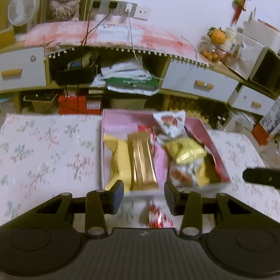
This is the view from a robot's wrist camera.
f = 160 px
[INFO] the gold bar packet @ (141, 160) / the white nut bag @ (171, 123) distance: 111 millimeters
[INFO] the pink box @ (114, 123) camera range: 367 millimeters
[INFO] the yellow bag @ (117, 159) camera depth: 260 millimeters
